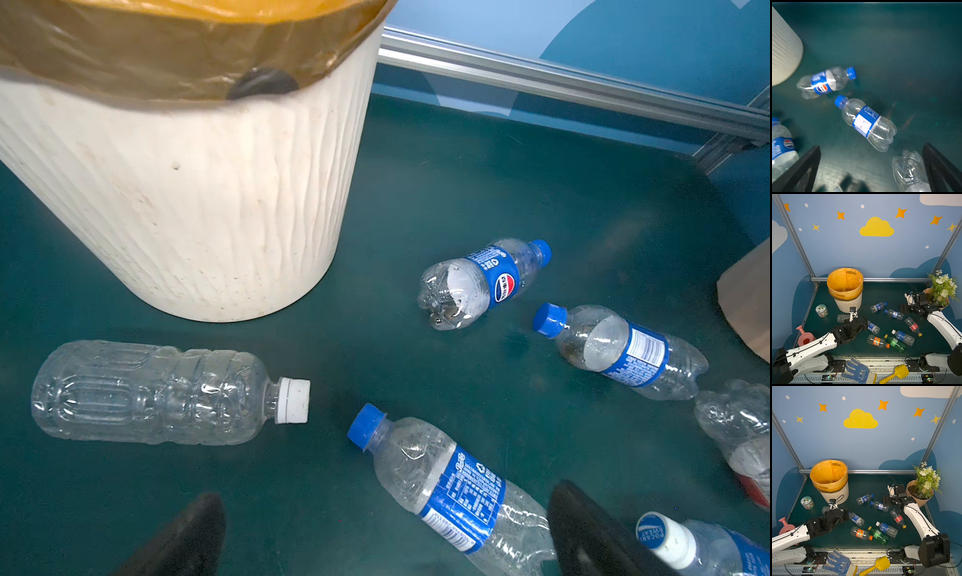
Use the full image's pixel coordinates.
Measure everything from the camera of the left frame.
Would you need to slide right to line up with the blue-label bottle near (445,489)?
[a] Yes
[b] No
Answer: a
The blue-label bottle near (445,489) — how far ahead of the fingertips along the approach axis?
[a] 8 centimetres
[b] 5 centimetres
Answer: a
